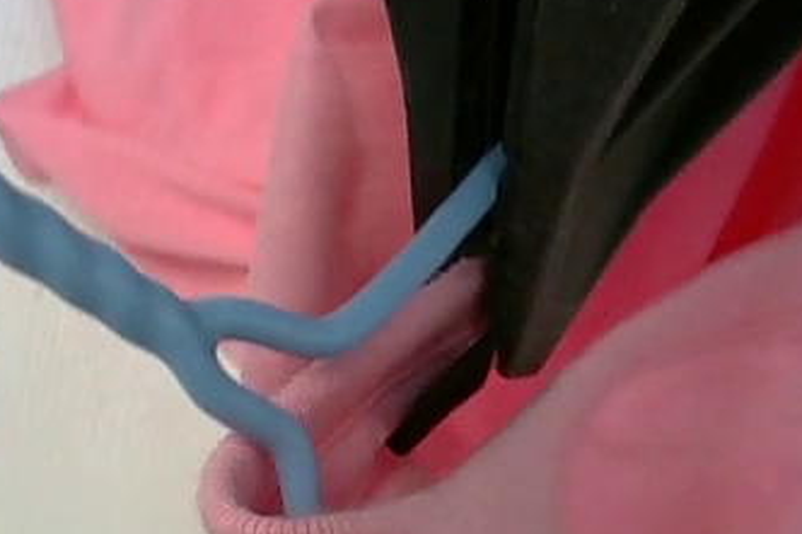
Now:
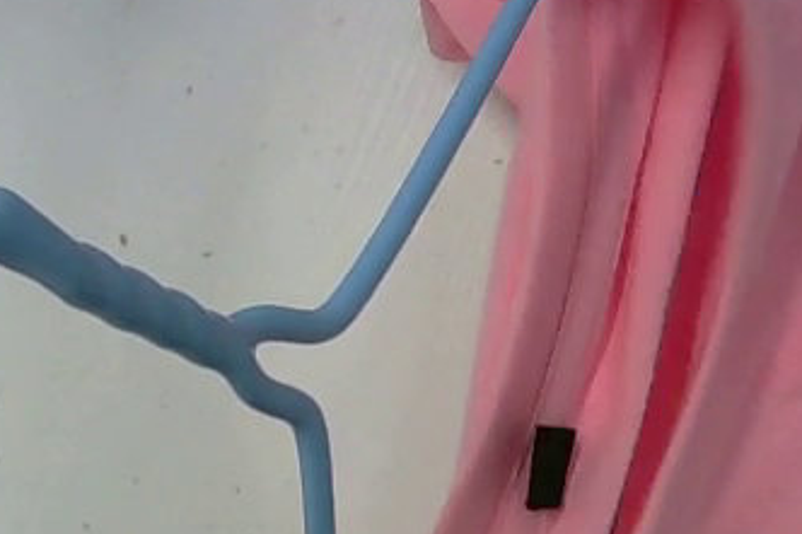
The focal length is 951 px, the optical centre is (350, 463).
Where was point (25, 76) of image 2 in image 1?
out of view
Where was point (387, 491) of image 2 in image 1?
out of view
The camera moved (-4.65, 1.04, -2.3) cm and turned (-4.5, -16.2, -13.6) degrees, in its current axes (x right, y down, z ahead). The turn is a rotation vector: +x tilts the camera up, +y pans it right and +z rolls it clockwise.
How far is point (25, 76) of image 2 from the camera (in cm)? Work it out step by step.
Same point in image 1: out of view, so can't triangulate
Estimated depth ≈ 45.4 cm
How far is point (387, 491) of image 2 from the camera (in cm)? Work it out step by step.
Same point in image 1: out of view, so can't triangulate
Estimated depth ≈ 36.4 cm
